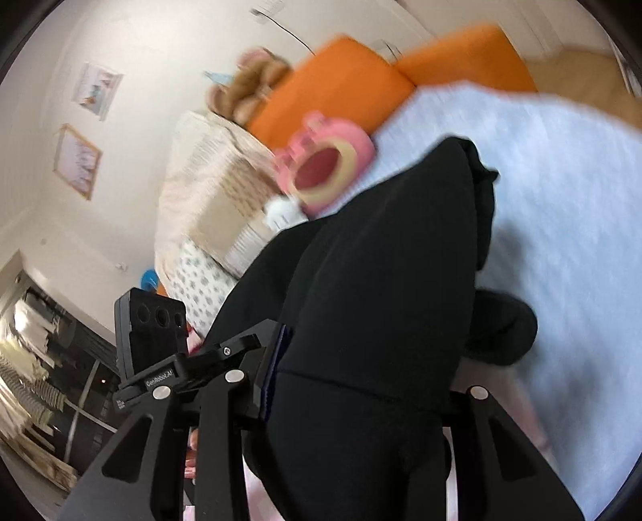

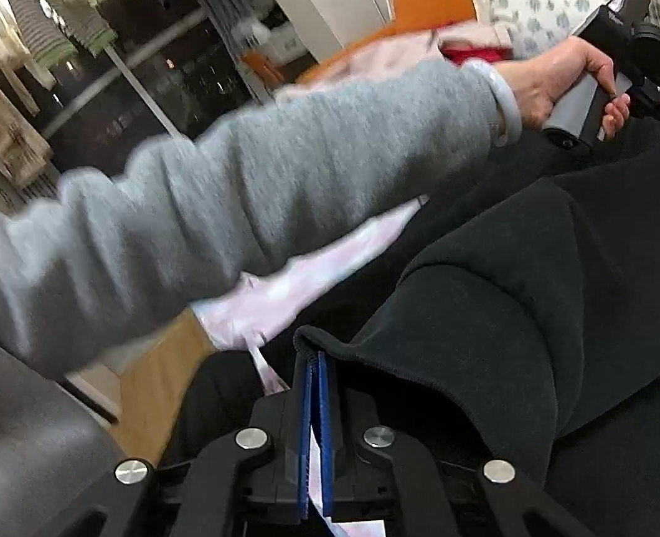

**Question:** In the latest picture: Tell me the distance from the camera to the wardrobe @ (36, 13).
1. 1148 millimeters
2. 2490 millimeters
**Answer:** 1

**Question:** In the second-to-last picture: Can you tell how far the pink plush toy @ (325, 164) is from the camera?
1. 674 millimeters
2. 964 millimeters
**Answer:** 1

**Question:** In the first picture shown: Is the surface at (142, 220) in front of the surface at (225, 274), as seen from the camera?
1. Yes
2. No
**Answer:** 2

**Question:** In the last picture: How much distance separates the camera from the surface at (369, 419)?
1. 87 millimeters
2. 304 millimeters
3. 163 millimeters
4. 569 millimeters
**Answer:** 1

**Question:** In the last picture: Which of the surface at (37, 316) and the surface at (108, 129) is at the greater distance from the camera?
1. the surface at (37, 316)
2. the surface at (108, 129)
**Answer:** 2

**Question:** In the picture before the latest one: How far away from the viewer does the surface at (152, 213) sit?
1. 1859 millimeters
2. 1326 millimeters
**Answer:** 2

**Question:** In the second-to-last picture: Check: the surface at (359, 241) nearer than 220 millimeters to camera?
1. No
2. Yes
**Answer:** 2

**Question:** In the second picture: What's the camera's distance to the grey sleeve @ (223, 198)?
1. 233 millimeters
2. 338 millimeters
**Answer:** 1

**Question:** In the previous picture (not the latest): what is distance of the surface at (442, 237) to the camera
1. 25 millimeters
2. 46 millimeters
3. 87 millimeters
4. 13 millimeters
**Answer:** 3

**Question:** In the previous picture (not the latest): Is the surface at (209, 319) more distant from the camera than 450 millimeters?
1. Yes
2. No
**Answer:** 1

